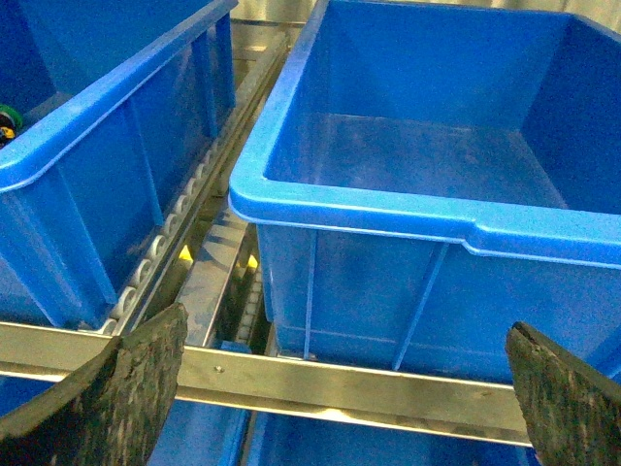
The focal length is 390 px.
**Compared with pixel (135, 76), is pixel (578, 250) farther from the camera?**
No.

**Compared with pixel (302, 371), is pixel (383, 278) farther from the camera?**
No.

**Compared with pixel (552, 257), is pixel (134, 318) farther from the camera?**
Yes.

